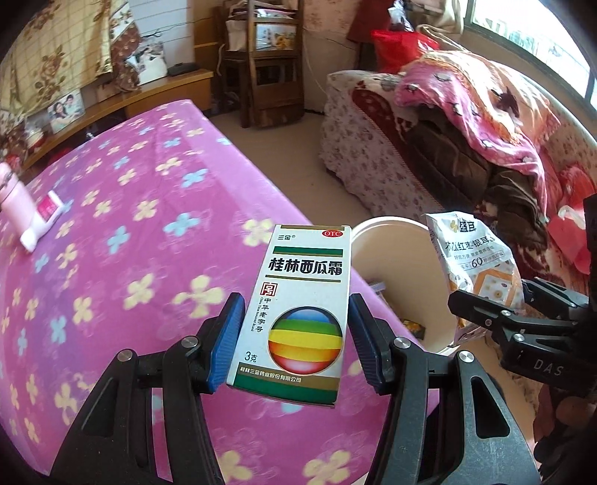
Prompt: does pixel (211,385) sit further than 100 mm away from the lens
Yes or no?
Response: No.

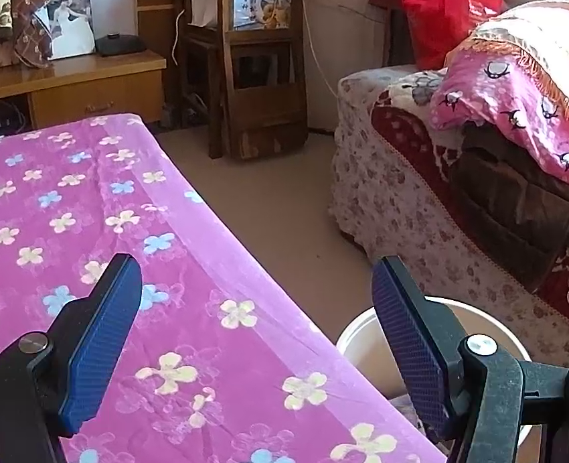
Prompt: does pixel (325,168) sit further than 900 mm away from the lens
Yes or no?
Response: Yes.

